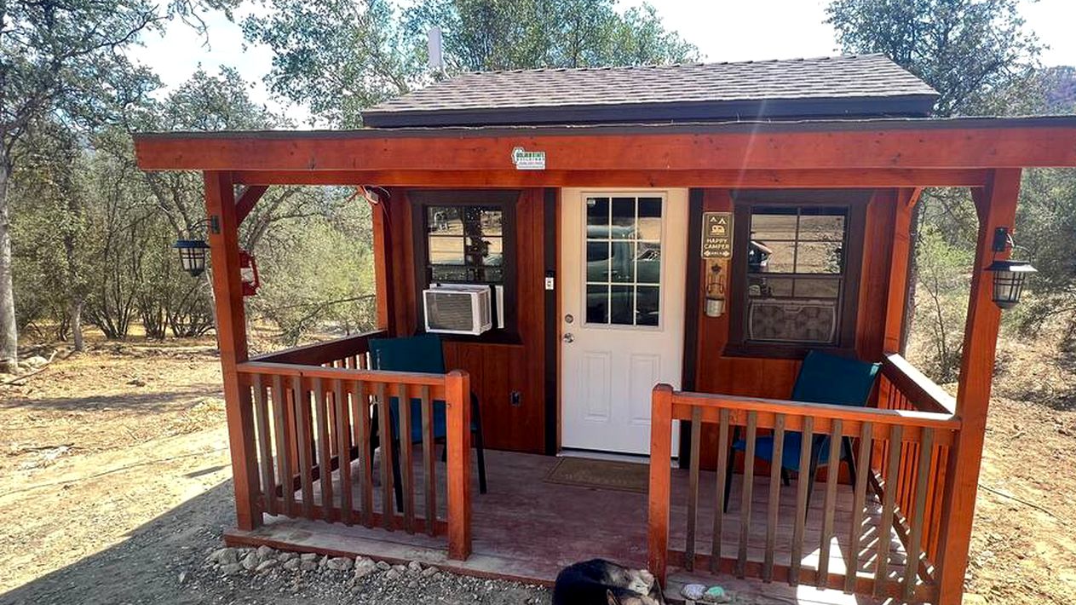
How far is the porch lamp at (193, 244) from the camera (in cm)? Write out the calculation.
Opposite edges: (196, 220), (198, 278)
True span ≈ 29.4 cm
Span in pixels = √((198 − 196)² + (278 − 220)²) = 58 px
Focal length ≈ 590 px
Depth = focal length × true span / span in pixels = 590 × 29.4 / 58 = 299.1 cm
